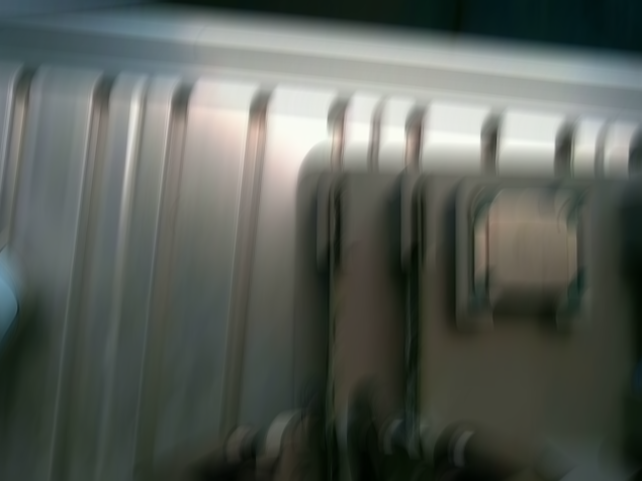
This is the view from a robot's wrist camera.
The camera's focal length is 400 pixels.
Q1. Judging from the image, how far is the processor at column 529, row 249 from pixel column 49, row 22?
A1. 261 millimetres

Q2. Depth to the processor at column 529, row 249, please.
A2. 181 millimetres

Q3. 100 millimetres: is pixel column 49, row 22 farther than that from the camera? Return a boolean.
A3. True

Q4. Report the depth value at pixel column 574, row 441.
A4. 192 millimetres

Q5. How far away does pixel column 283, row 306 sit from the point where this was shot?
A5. 197 millimetres

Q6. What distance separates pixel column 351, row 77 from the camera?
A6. 208 millimetres

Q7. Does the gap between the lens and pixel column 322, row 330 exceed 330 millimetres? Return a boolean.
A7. False

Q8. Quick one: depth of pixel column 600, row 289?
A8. 196 millimetres

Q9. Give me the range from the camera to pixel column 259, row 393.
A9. 194 millimetres

